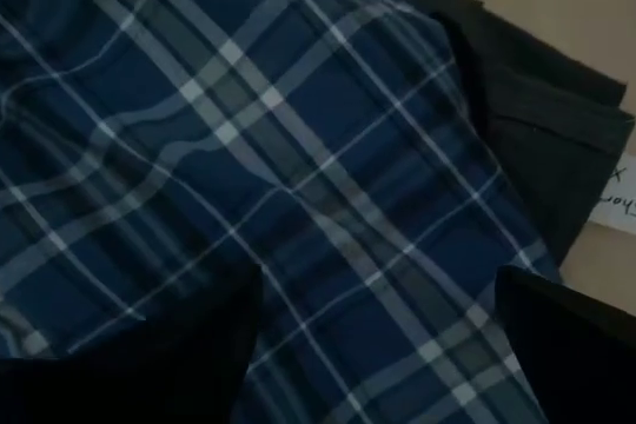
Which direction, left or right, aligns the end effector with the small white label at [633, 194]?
Right.
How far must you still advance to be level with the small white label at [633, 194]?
85 mm.
